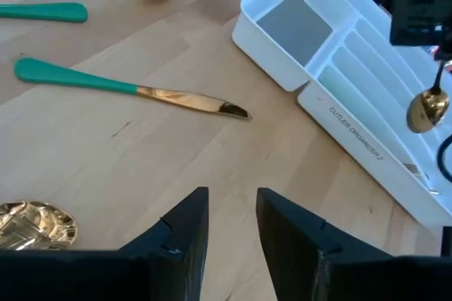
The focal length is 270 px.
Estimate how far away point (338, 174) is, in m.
0.334
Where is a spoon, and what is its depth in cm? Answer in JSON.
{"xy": [24, 225], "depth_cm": 16.9}
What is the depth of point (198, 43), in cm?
32.5
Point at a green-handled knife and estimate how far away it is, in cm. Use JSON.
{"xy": [38, 71], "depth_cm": 22.8}
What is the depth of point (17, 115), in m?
0.211
